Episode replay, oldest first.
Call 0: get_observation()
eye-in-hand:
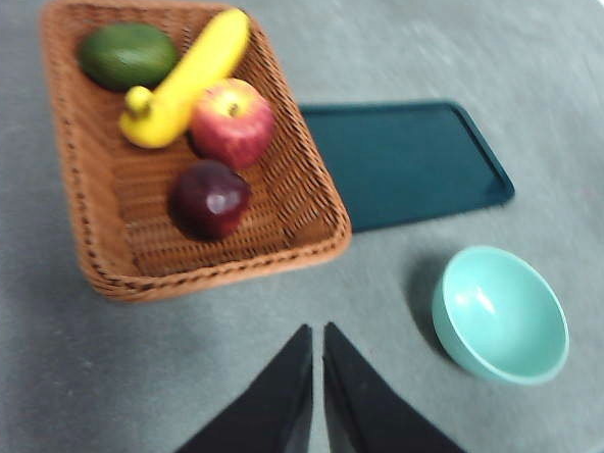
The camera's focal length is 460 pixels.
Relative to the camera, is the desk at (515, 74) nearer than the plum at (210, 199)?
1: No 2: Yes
1
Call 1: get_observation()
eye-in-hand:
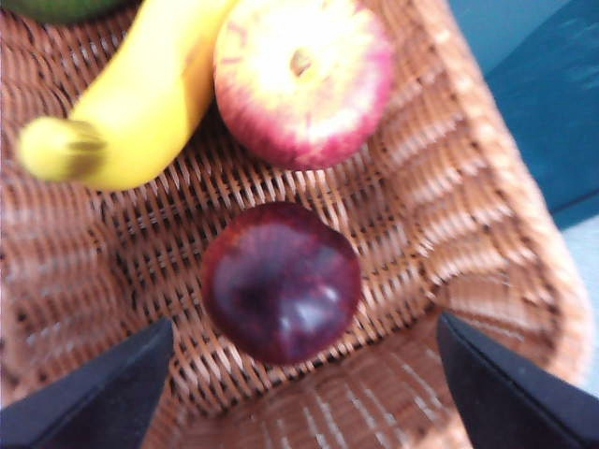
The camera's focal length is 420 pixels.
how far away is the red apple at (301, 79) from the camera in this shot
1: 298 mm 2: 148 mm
2
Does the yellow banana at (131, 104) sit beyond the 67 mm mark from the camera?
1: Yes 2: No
1
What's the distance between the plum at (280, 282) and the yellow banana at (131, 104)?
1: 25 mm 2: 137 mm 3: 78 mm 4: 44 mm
3
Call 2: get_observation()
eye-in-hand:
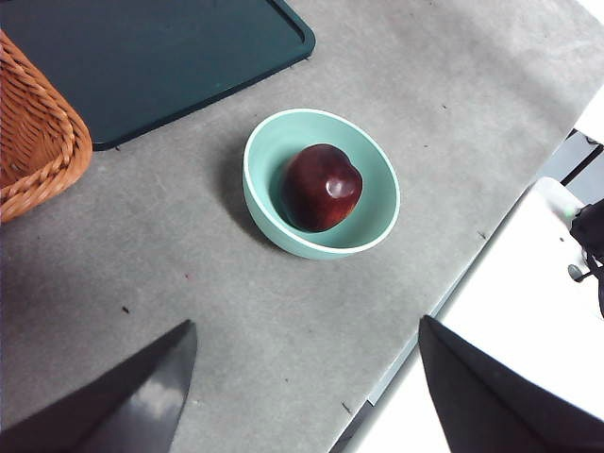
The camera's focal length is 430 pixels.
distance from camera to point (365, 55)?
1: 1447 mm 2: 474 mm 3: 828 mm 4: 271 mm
2
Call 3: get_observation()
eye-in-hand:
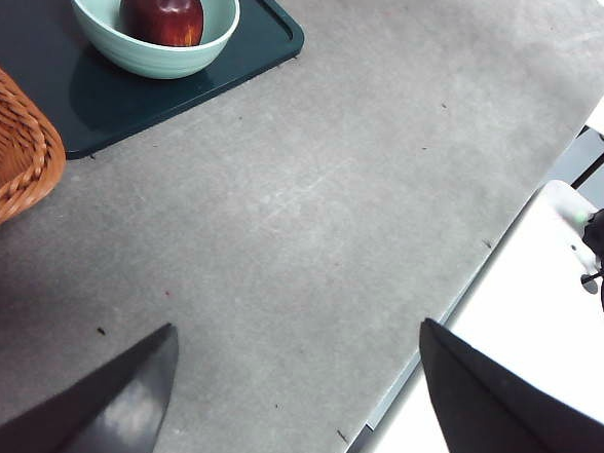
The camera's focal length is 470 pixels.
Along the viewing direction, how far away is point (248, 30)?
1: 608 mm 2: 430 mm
2
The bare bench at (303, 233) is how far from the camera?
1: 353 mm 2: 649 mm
1
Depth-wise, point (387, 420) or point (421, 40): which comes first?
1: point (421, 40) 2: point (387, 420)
2
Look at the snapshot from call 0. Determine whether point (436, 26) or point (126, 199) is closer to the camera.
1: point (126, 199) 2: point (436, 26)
1
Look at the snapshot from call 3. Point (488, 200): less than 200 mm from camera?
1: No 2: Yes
1
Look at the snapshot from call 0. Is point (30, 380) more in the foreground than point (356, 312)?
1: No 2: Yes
2
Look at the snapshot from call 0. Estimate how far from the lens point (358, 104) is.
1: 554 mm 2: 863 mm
1
